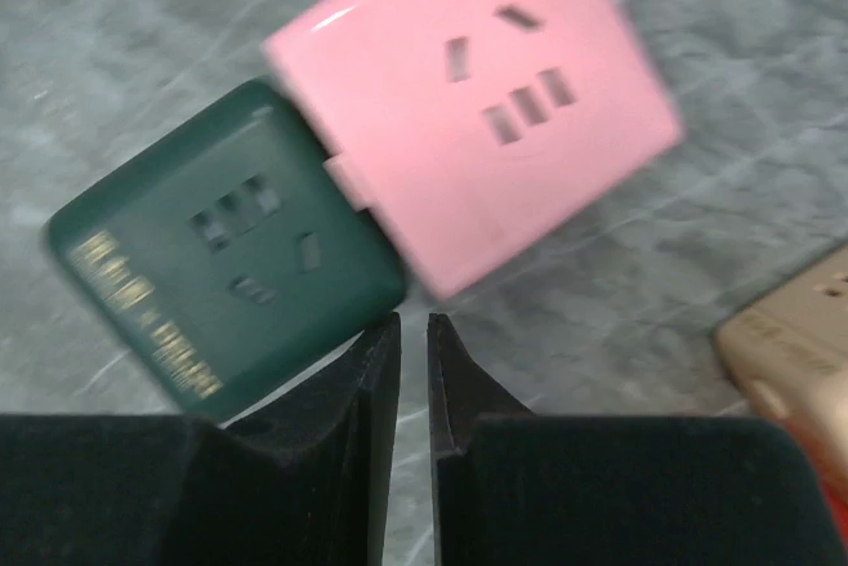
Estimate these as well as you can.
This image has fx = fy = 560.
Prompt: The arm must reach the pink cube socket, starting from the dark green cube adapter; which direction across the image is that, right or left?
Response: right

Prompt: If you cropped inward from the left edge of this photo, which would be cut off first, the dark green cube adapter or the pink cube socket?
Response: the dark green cube adapter

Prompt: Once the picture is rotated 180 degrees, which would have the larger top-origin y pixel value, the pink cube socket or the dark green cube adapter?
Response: the pink cube socket

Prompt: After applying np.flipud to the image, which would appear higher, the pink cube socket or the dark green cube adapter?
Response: the dark green cube adapter

